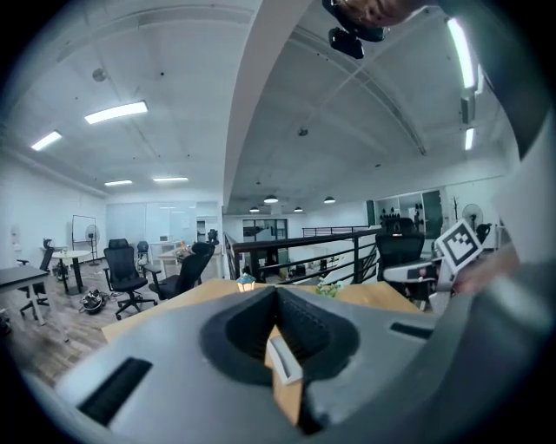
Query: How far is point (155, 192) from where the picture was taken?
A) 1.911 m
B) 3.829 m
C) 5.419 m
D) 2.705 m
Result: B
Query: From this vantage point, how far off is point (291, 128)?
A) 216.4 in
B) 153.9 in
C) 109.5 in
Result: C
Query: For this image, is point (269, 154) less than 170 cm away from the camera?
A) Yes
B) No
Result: B
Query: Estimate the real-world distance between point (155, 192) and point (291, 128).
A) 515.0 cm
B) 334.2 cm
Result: A
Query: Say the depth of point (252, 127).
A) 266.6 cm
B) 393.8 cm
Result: A
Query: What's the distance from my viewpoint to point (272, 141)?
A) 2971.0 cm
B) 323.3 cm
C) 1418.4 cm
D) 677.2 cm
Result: B
